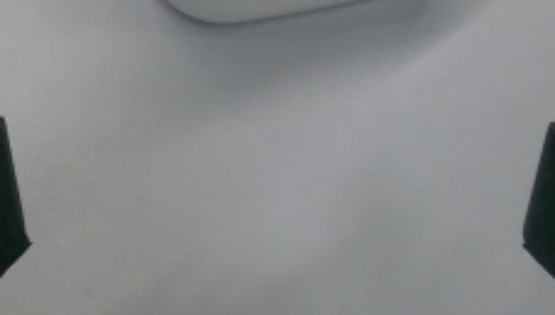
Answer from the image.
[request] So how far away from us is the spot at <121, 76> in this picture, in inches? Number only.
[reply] 6.7
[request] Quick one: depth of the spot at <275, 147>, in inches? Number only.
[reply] 6.3
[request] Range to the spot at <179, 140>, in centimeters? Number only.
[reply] 15.7
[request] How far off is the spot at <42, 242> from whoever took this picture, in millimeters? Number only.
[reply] 133
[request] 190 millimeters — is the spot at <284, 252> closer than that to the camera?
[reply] Yes.
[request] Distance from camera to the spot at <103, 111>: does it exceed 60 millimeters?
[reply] Yes.
